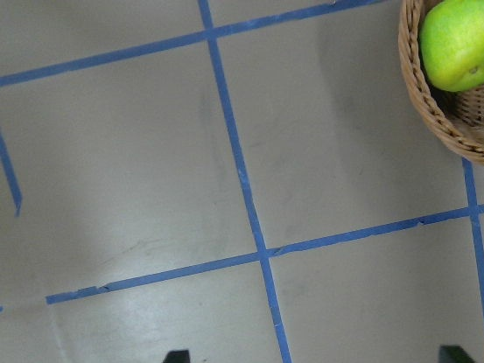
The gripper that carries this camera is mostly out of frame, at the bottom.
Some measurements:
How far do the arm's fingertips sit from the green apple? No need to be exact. About 12 inches
